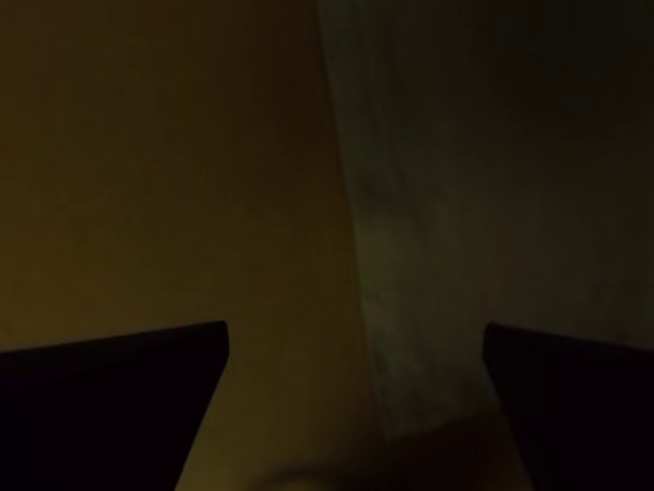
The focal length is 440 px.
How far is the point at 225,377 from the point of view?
0.678ft

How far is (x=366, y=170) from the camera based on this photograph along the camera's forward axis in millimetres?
197

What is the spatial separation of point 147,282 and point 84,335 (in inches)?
2.04

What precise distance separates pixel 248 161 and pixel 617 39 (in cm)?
21.5

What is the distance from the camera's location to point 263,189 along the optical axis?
0.20m

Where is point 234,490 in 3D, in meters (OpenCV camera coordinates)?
(-0.053, 0.137, 0.213)

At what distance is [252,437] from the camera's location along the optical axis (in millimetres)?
210

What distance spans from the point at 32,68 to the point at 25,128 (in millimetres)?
35

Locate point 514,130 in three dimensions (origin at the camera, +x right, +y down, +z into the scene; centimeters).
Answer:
(9.0, -5.5, 19.3)

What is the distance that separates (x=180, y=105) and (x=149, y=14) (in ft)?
0.18

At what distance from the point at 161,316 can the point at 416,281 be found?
0.12 metres

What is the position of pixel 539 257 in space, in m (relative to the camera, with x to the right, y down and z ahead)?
(0.105, 0.007, 0.199)

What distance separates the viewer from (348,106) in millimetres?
194

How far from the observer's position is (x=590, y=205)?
19.7 centimetres

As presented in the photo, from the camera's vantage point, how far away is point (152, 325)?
20.4cm

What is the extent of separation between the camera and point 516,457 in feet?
0.69

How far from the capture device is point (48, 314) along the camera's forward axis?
204mm

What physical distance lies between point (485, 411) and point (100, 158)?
236 millimetres
